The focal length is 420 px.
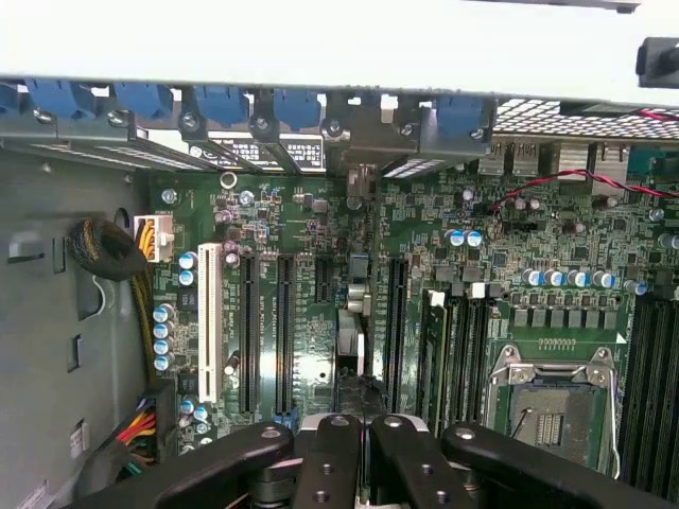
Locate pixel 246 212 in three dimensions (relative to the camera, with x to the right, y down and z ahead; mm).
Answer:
(-50, -26, 228)

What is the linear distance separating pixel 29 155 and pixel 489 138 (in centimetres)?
15.3

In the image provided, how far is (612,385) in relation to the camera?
24.2 centimetres

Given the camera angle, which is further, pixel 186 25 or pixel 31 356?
pixel 31 356

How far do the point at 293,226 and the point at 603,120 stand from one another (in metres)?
0.15

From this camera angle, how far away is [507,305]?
0.778 feet

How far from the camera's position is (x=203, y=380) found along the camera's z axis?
0.22 meters

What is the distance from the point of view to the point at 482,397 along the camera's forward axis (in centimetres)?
24.2

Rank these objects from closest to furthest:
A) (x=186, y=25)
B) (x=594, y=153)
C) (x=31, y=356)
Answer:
(x=186, y=25)
(x=31, y=356)
(x=594, y=153)

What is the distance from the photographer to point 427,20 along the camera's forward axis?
2.96 inches

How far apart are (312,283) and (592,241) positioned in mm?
160

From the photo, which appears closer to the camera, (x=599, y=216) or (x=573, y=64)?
(x=573, y=64)

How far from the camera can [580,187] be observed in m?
0.21

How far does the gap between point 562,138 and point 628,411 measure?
0.561 feet

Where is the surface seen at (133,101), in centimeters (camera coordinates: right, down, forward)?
(-5.2, -4.0, 10.5)

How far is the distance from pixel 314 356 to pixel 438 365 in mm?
69

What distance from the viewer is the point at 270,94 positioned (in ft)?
0.37

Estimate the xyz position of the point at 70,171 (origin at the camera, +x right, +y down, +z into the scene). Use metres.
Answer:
(-0.108, -0.036, 0.167)

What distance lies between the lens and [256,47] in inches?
2.95

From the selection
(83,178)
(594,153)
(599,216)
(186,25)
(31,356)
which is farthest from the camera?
(599,216)

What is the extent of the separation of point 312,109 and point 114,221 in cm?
13.9

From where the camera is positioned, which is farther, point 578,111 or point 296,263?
point 296,263

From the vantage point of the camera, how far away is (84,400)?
7.19 inches
